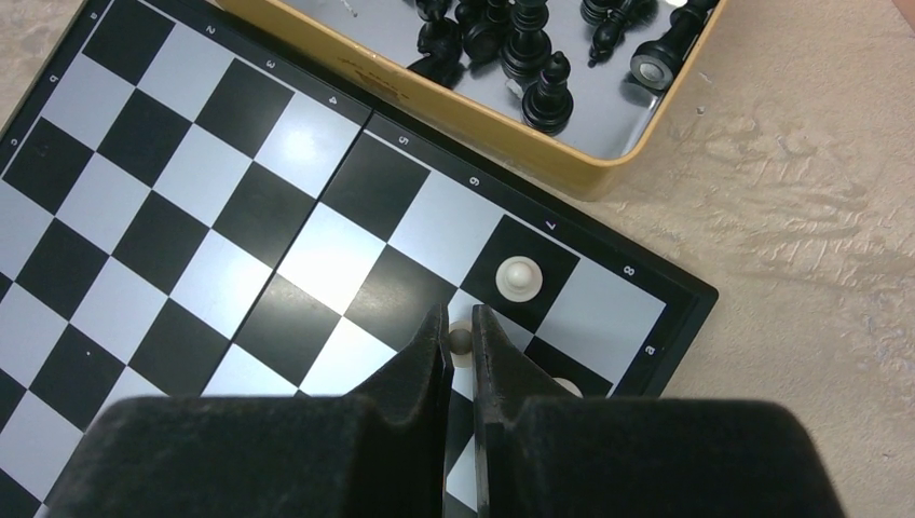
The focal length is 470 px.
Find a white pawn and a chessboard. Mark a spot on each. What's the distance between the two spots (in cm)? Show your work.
White pawn: pixel (519, 275), depth ~ 16.1 cm
Chessboard: pixel (246, 220), depth ~ 18.1 cm
Gap across the image ~ 10.5 cm
Depth gap = 18.1 - 16.1 = 2.0 cm
Distance = sqrt(gap across the image**2 + depth gap**2) = sqrt(10.5**2 + 2.0**2) = 10.7 cm
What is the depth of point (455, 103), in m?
0.14
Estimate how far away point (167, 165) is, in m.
0.19
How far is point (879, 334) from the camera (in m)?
0.17
